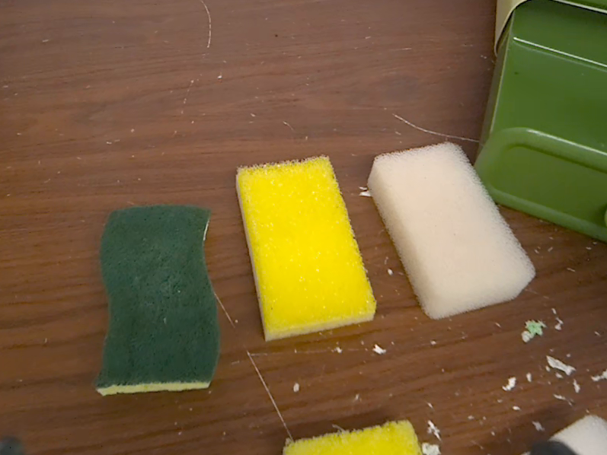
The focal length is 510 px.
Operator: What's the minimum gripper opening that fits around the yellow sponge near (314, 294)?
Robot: 6.8 cm
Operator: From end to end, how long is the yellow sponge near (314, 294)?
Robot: 11.1 cm
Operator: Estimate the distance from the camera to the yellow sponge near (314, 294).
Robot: 31.8 cm
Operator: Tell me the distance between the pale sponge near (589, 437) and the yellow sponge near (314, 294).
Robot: 15.9 cm
